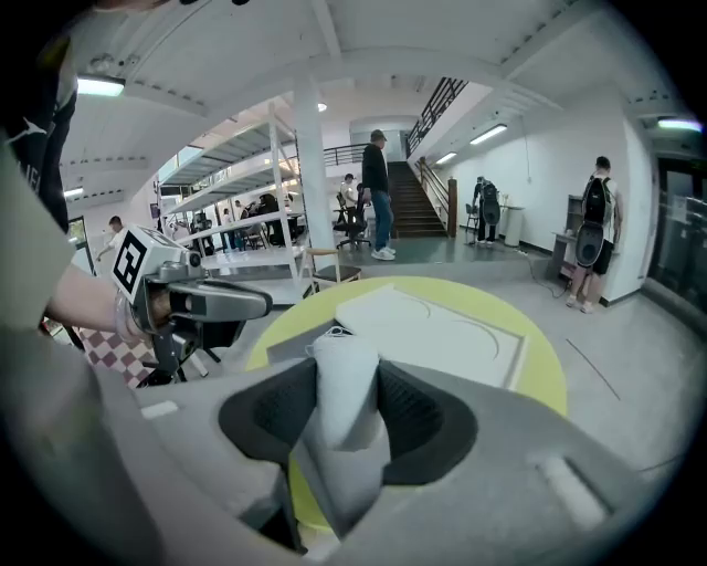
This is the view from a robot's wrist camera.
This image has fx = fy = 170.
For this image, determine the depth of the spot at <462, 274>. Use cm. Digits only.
196.7
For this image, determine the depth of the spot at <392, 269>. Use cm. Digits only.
203.0
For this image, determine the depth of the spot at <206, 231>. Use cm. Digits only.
150.9
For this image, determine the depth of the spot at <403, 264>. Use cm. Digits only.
203.9
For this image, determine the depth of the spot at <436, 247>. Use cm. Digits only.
271.6
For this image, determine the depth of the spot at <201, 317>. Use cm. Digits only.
13.7
